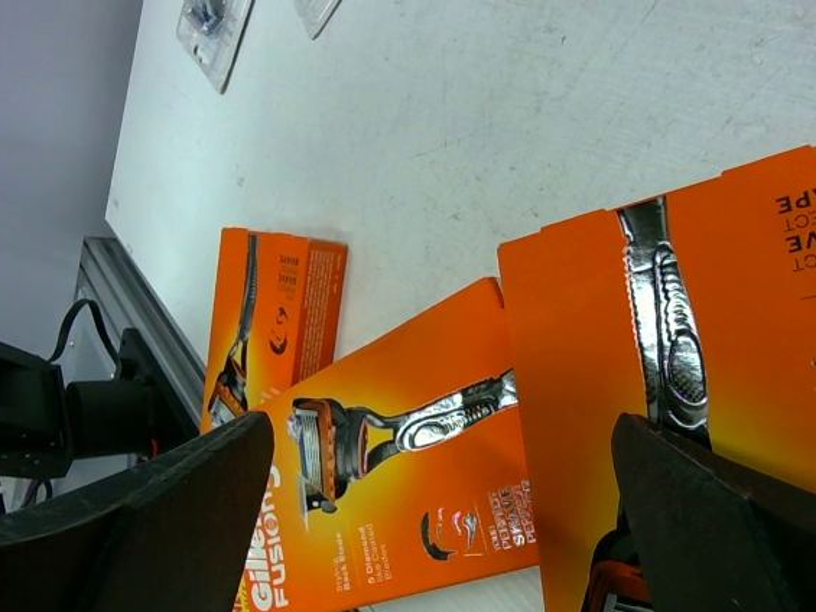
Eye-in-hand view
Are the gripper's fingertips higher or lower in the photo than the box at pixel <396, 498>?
higher

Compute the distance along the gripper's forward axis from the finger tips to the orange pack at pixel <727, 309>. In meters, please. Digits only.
0.012

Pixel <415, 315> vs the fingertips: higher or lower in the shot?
higher

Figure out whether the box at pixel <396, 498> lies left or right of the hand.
left

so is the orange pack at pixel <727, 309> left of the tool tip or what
no

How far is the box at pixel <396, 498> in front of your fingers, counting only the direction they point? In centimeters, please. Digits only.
1.6

